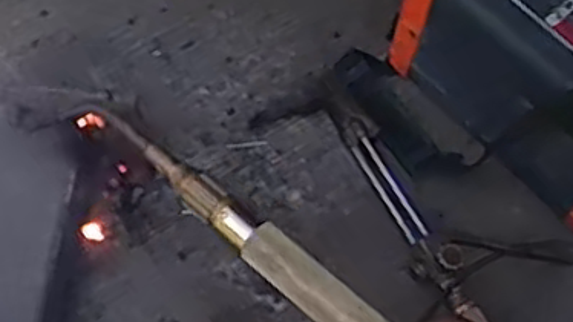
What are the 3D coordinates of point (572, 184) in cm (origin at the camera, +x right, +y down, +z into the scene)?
(24.1, 2.0, 79.0)

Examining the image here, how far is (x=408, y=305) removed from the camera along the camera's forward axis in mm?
791

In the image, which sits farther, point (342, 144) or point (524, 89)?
point (342, 144)

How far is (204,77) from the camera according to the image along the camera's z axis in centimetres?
87.0

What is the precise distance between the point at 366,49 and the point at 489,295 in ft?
0.913

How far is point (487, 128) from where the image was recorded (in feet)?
2.616

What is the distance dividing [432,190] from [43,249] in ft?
1.153

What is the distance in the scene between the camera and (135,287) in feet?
2.597

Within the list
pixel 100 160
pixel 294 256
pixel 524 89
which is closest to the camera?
pixel 294 256

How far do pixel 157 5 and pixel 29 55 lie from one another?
12.9 cm

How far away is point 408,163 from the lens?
33.76 inches

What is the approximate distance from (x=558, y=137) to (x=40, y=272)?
0.421 meters

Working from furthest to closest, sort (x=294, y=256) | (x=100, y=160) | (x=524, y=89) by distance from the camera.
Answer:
1. (x=100, y=160)
2. (x=524, y=89)
3. (x=294, y=256)

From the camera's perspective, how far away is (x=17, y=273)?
0.692 m

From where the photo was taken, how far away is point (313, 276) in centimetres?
55.0

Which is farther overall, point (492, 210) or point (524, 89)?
point (492, 210)

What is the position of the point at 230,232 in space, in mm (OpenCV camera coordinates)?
(-34, 44, 575)

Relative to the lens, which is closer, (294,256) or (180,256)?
(294,256)

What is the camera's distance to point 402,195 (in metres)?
0.819

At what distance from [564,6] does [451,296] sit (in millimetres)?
254

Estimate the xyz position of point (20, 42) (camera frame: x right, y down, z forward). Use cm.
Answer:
(-25.2, -11.3, 87.7)

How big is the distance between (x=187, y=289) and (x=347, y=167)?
17.6 centimetres

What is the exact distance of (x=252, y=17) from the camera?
2.943 ft
